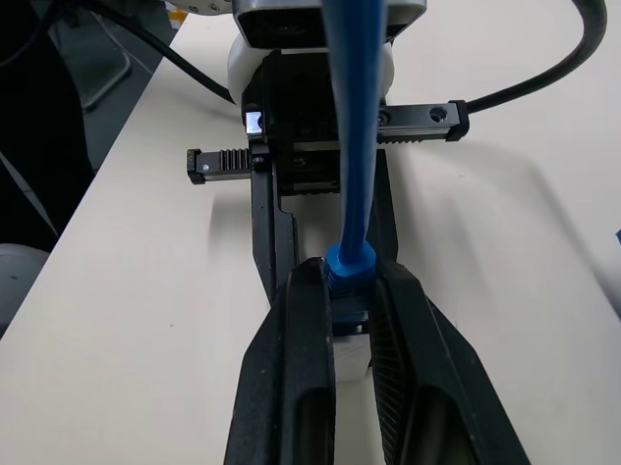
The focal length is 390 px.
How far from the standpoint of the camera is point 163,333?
153mm

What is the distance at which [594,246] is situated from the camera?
17.4 centimetres

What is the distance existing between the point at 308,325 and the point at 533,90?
0.15 m

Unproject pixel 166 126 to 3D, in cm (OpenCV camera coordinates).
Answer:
(-8.3, -6.1, 22.1)

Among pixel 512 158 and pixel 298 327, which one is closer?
pixel 298 327

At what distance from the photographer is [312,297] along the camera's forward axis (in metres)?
0.07

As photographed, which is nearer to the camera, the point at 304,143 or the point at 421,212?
the point at 304,143

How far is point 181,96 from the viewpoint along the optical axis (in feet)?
0.77

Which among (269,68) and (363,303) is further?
(269,68)

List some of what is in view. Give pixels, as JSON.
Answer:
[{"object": "blue cable", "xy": [351, 146]}]

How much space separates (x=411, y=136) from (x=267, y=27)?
69 mm

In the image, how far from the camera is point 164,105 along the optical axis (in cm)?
23.1

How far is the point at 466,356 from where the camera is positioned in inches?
2.57

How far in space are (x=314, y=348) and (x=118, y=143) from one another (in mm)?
199

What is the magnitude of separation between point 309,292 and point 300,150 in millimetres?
70

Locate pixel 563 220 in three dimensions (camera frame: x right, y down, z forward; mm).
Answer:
(117, -6, 180)

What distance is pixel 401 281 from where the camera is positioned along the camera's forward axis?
0.255ft

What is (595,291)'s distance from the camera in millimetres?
161
